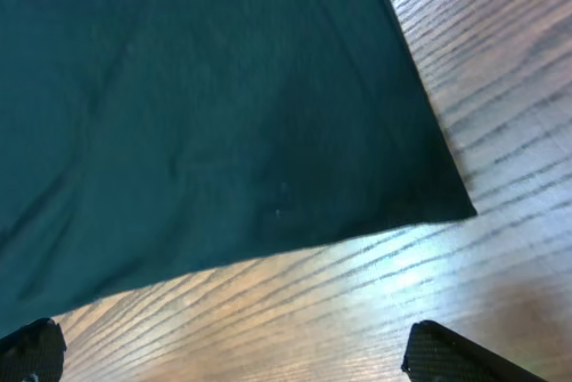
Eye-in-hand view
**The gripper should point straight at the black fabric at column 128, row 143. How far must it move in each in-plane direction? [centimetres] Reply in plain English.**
Approximately 6.1 cm left and 1.6 cm up.

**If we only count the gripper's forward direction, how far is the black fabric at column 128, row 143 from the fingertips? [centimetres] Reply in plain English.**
About 13.0 cm along the axis.

